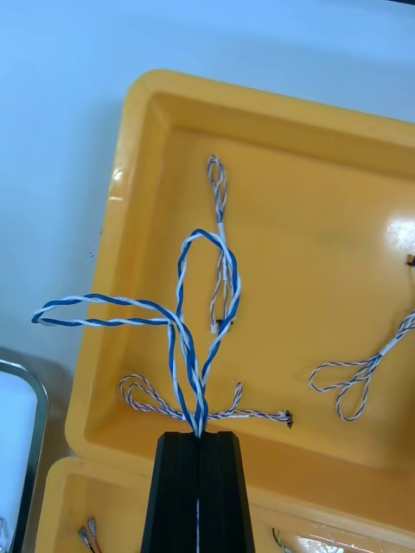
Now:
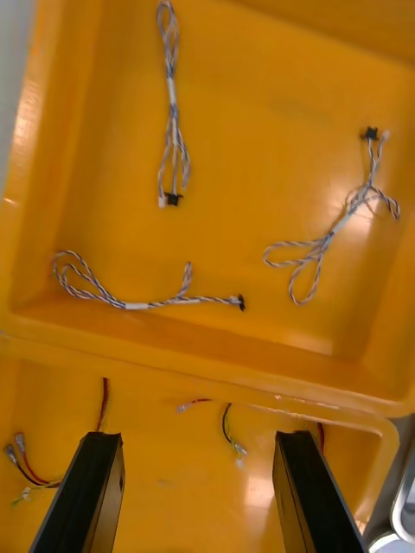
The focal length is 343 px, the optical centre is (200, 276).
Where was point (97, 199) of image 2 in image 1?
[157, 326]
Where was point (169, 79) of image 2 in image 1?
[219, 223]
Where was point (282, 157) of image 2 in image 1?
[327, 286]
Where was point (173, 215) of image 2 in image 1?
[224, 339]
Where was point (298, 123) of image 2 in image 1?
[342, 254]
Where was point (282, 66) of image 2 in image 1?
[325, 203]
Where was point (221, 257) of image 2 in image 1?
[269, 376]
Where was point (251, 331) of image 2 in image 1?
[299, 443]
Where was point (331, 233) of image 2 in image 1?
[379, 356]
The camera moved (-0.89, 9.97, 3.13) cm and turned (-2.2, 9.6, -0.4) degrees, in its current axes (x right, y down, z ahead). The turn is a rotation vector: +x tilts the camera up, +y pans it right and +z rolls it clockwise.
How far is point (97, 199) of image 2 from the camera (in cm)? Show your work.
In image 1: (157, 326)
Lens distortion: small
Without the rotation = (157, 326) rotated by (2.2, -9.6, 0.4) degrees = (97, 314)
Shift in y = 314 - 199 = 115 px
Pixels from centre = 314 - 276 = 38 px
Depth = (focal length · move down - pixels from centre · move ahead) / shift = (343 · 9.97 - 38 · 3.13) / 115 = (3419.71 - 118.94) / 115 = 3300.77 / 115 = 28.7 cm
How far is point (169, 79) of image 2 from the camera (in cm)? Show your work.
In image 1: (219, 223)
Lens distortion: small
Without the rotation = (219, 223) rotated by (2.2, -9.6, 0.4) degrees = (162, 209)
Shift in y = 209 - 79 = 130 px
Pixels from centre = 209 - 276 = -67 px
Depth = (focal length · move down - pixels from centre · move ahead) / shift = (343 · 9.97 - (-67) · 3.13) / 130 = (3419.71 - (-209.71)) / 130 = 3629.42 / 130 = 27.9 cm
